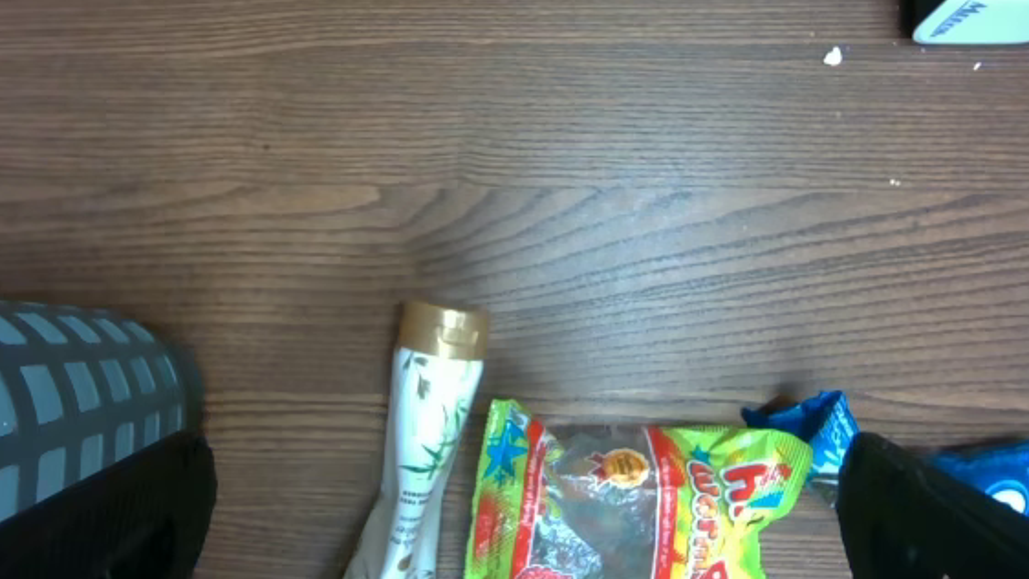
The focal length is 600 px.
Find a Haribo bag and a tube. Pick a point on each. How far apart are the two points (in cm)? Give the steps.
Haribo bag: at (612, 502), depth ≈ 30.7 cm
Tube: at (440, 332), depth ≈ 30.4 cm
Offset in the image plane ≈ 12.5 cm
Depth offset = 30.7 - 30.4 = 0.3 cm
Straight-line distance = √(offset in the image plane² + depth offset²) = √(12.5² + 0.3²) = 12.5 cm
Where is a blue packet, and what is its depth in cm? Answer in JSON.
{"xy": [1002, 471], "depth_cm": 31.9}
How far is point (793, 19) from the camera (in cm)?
36.6
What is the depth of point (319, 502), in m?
0.34
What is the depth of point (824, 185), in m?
0.36
